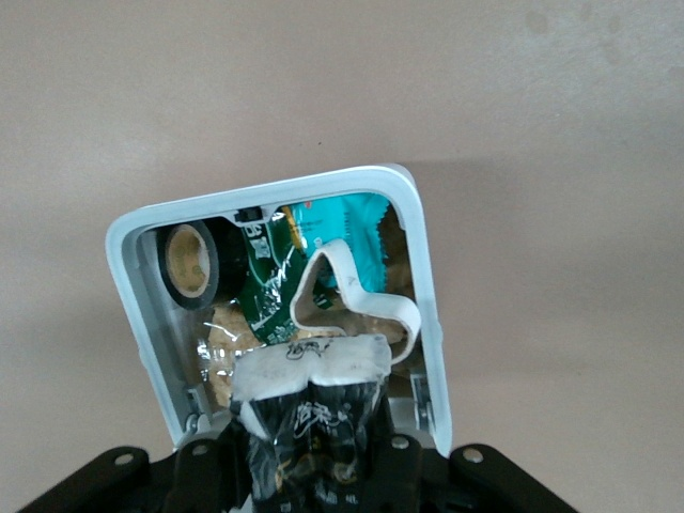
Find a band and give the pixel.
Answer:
(353, 299)

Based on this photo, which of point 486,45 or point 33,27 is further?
point 33,27

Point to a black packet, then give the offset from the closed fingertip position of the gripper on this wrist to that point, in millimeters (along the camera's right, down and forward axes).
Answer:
[310,412], offset (1, -16, -46)

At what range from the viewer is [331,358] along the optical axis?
0.13 m

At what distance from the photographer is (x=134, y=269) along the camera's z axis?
196 millimetres

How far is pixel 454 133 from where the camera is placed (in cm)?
26.5

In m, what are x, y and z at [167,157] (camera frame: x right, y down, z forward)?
(-0.130, -0.074, 0.301)

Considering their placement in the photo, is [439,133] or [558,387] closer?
[439,133]

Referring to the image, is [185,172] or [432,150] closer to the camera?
[432,150]

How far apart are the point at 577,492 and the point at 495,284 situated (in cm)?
18.4

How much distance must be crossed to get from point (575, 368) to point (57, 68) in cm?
43.2

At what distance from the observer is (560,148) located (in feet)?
0.84

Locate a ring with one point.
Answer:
(190, 261)

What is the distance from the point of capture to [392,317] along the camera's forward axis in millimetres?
158

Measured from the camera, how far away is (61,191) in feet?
1.06

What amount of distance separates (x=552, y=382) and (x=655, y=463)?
9.9cm

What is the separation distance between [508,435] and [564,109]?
0.24 meters

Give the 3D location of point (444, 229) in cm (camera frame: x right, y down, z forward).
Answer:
(6.8, -2.0, 28.2)

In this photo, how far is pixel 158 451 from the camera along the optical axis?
0.38m

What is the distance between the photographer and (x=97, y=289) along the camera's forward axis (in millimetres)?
341
